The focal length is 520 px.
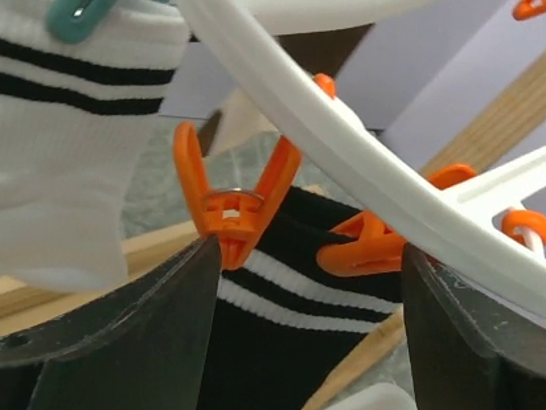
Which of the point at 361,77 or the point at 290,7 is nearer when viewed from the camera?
the point at 290,7

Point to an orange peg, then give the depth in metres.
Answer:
[229, 218], 0.145 metres

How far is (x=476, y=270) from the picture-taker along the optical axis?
0.113m

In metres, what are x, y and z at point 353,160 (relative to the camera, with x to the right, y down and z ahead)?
(0.017, -0.009, 0.108)

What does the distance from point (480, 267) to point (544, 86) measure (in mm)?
406

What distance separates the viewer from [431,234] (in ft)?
0.366

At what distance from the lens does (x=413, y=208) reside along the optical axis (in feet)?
0.359

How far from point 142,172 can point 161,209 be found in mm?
56

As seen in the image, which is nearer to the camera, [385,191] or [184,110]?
[385,191]

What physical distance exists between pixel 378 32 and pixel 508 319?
2.390ft

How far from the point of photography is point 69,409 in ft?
0.229

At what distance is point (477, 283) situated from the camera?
11.6cm

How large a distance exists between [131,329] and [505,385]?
0.193 ft

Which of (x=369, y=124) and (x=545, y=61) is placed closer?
(x=545, y=61)

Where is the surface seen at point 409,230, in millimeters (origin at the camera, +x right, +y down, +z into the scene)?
(30, 6, 113)

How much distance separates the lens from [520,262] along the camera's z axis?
111mm

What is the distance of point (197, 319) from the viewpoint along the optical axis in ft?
0.422

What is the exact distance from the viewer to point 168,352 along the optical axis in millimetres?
108
